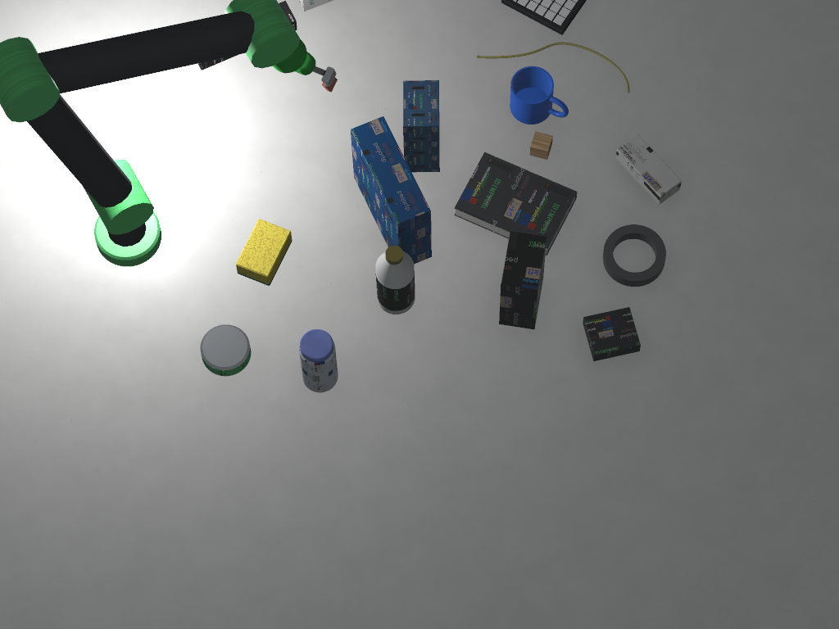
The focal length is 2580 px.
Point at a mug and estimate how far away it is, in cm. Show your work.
Location: (533, 96)
Edges: (528, 66), (542, 121)
Apparent size = √((542 - 528)² + (121 - 66)²) = 57 px
Real size ≈ 10.0 cm
Depth = focal length × real size / apparent size = 2580 × 10.0 / 57 = 452.6 cm
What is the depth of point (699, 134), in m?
4.61
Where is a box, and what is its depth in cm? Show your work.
Location: (421, 125)
Edges: (403, 126), (438, 126)
Apparent size = 438 - 403 = 35 px
Real size ≈ 6.0 cm
Depth = focal length × real size / apparent size = 2580 × 6.0 / 35 = 442.3 cm
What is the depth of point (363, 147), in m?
4.40
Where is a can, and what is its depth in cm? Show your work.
Location: (225, 350)
Edges: (225, 324), (225, 375)
Apparent size = 375 - 324 = 51 px
Real size ≈ 9.0 cm
Depth = focal length × real size / apparent size = 2580 × 9.0 / 51 = 455.3 cm
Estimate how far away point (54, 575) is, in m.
4.29
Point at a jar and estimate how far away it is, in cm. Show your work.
Location: (318, 360)
Edges: (301, 362), (336, 359)
Apparent size = √((336 - 301)² + (362 - 359)²) = 35 px
Real size ≈ 5.9 cm
Depth = focal length × real size / apparent size = 2580 × 5.9 / 35 = 434.9 cm
